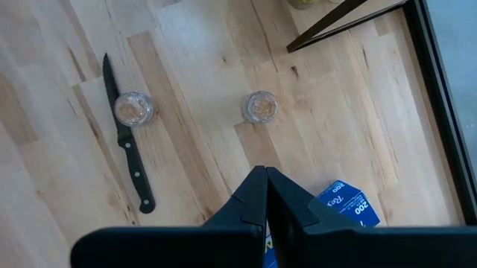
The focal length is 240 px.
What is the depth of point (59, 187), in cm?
31.0
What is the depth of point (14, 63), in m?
0.291
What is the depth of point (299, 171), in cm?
36.4
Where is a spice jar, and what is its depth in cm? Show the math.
Position in the image: (135, 107)
Opposite edges: (135, 92), (135, 126)
Size in pixels = 126 - 92 = 34 px
Physical size: about 3.8 cm
Distance = focal length * physical size / size in pixels = 240 * 3.8 / 34 = 26.8 cm
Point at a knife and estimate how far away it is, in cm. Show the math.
Position in the image: (127, 141)
Opposite edges: (103, 68), (149, 212)
Size in pixels = sqrt((149 - 103)^2 + (212 - 68)^2) = 151 px
Physical size: about 19.8 cm
Distance = focal length * physical size / size in pixels = 240 * 19.8 / 151 = 31.5 cm
